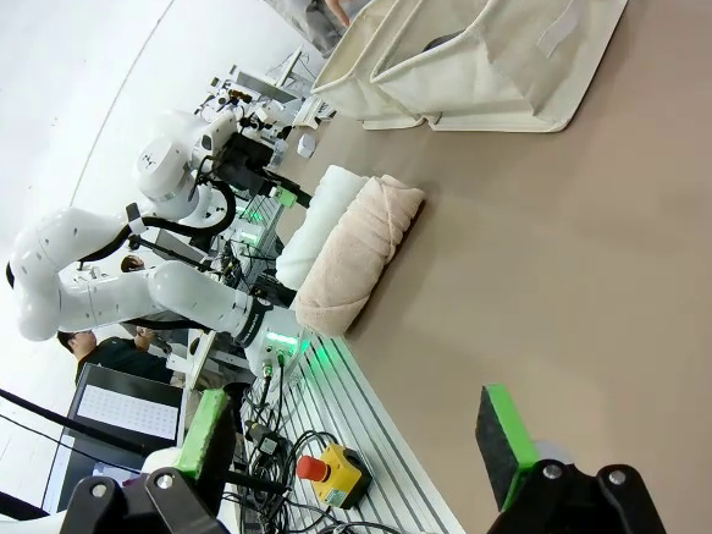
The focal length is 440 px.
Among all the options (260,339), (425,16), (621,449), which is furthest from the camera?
(260,339)

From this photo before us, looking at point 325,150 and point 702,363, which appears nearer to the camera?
point 702,363

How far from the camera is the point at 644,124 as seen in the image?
0.294 m

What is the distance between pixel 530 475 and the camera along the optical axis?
89mm

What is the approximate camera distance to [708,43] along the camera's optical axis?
24.8 centimetres

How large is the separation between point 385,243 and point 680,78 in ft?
1.232

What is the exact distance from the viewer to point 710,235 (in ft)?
0.714

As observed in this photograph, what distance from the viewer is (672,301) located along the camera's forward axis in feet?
0.750

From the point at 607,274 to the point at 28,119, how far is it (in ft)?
19.011

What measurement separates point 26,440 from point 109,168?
3.272m

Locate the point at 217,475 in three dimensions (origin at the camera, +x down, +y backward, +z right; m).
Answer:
(0.057, -0.108, -0.038)

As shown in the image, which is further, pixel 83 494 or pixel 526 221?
pixel 526 221

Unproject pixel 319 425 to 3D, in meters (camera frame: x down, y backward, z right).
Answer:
(0.309, -0.824, -0.072)

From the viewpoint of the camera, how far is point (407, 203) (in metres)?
0.533

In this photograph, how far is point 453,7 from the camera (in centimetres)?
57.1

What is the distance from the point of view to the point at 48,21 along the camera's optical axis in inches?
146.28

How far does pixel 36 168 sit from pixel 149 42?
200.7 centimetres
